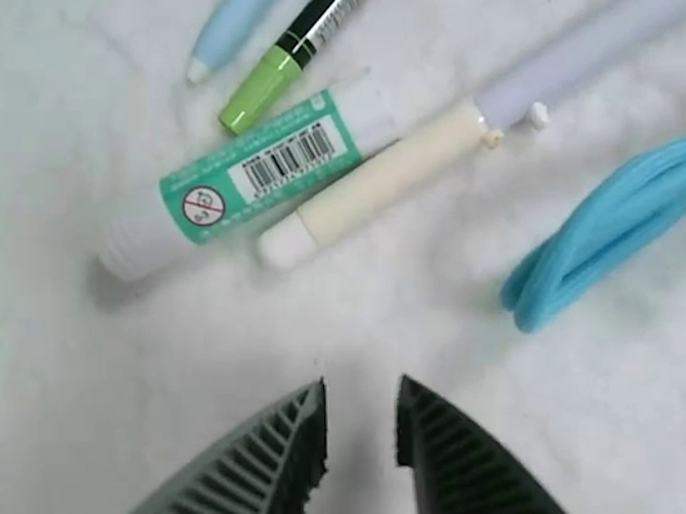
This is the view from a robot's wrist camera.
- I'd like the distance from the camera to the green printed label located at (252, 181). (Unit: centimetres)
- Depth: 14.3 centimetres.
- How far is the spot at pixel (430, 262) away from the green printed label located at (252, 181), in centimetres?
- My estimate is 4.8 centimetres.
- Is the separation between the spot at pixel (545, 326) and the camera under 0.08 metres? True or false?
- false
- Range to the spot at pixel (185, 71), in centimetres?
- 17.2 centimetres from the camera.
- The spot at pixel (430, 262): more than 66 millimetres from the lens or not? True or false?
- true
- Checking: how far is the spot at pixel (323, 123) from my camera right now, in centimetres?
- Depth: 14.1 centimetres.
